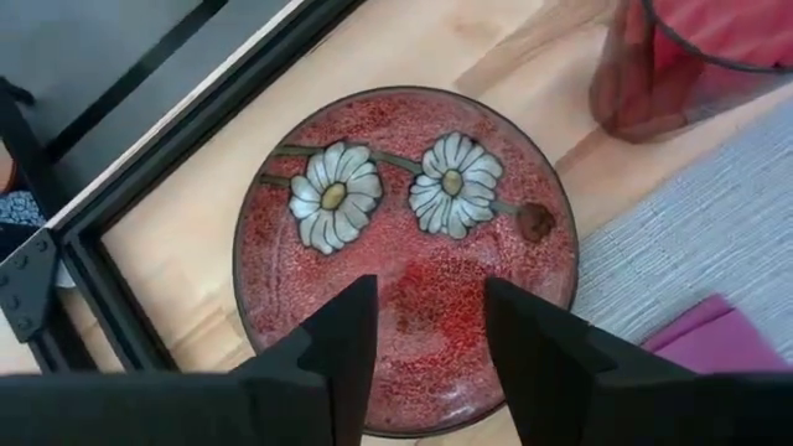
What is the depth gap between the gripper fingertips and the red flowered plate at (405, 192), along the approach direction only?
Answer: 0.16 m
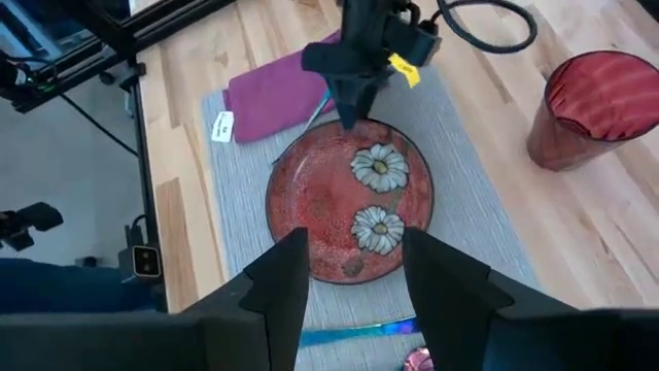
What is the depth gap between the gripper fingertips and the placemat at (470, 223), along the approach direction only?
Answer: 0.26 m
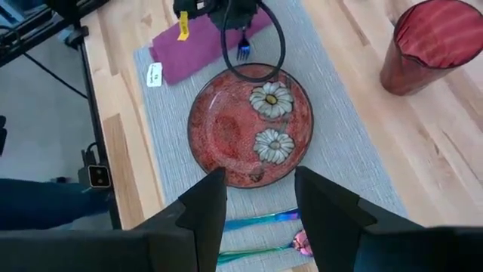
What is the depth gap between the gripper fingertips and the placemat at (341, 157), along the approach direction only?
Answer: 0.25 m
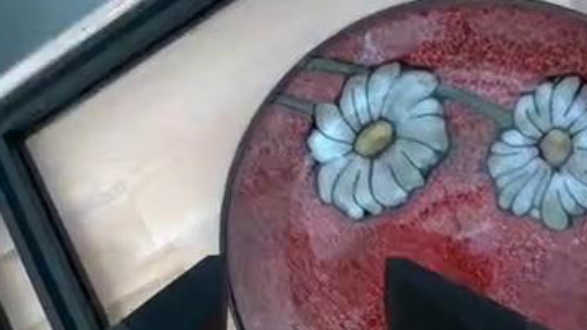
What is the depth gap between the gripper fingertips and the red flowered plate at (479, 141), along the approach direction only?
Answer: 0.14 m
